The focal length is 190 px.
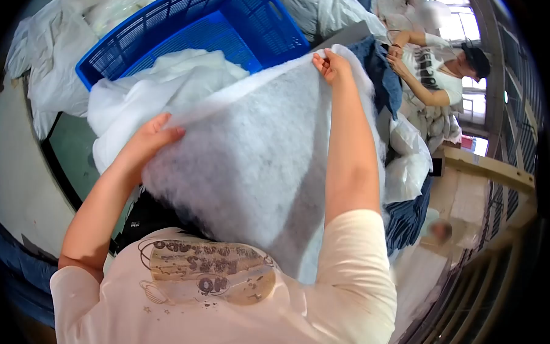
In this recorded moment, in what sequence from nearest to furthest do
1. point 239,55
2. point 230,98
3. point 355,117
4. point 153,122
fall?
point 153,122 → point 230,98 → point 355,117 → point 239,55

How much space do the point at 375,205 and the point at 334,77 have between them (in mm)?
292

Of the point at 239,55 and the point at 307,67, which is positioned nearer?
the point at 307,67

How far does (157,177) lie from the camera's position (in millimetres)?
226

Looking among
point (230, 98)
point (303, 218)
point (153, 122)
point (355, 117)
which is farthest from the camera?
point (303, 218)

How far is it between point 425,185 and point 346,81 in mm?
1100

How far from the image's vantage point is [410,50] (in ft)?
2.384

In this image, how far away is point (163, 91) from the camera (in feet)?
1.789

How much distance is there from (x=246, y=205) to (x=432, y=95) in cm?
111.0

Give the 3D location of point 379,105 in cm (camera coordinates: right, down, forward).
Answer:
(56.9, -35.7, 85.5)

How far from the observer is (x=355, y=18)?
75.3cm

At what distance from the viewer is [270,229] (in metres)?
0.328

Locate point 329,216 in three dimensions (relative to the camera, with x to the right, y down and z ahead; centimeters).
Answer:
(8.9, 7.2, 29.3)

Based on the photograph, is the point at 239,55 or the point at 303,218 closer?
the point at 303,218

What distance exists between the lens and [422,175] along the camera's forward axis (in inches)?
30.61

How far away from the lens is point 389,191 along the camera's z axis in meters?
0.902

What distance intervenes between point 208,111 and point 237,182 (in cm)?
12.5

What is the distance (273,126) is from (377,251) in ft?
0.892

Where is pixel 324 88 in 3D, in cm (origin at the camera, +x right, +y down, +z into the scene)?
(13.6, -22.3, 45.6)

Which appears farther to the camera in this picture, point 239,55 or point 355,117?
point 239,55

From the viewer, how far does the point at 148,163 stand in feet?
0.728

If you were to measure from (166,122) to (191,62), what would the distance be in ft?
2.856

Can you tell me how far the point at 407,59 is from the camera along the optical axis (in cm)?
74.2
